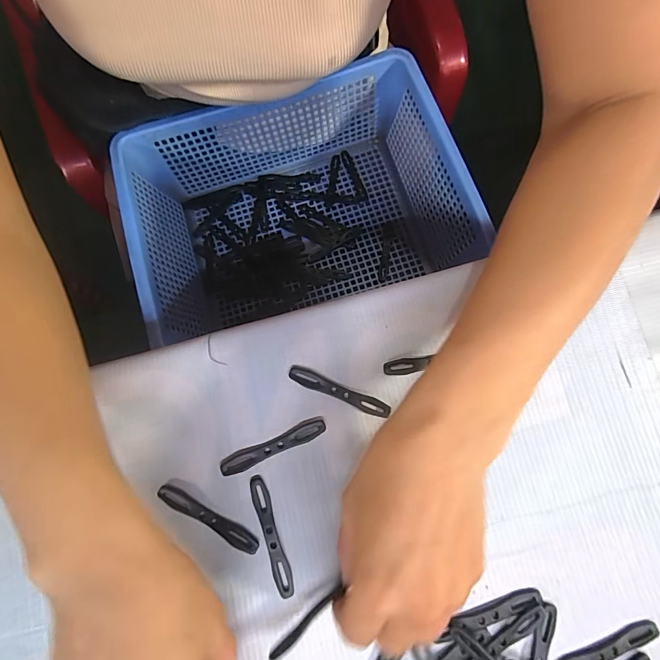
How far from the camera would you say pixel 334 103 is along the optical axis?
0.385 meters

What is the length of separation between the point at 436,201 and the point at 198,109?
24.6 centimetres

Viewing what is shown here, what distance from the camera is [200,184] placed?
1.434 ft

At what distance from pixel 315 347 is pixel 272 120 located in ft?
0.856

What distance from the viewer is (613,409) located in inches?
10.14

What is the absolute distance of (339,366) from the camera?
0.259m

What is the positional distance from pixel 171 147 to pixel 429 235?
28.2 cm

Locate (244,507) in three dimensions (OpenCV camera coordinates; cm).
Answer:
(-5.3, 10.9, 24.7)

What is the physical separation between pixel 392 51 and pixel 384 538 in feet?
1.306

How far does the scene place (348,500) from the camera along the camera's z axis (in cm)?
20.6

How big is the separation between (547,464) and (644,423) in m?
0.069

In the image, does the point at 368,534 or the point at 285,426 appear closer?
the point at 368,534

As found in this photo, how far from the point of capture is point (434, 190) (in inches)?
15.09

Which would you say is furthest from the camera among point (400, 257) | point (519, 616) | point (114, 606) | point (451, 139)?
point (400, 257)

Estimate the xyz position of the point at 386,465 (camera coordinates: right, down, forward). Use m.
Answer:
(0.026, 0.063, 0.186)

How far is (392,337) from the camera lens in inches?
10.25

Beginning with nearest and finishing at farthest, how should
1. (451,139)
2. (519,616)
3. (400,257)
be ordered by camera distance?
(519,616) → (451,139) → (400,257)

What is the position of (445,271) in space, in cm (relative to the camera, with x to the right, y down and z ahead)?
(8.1, -4.2, 27.2)

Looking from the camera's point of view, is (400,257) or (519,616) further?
(400,257)

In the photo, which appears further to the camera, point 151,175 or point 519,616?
point 151,175

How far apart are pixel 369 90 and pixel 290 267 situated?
0.201m

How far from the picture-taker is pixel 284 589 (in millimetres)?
241

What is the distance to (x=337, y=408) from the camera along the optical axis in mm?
255
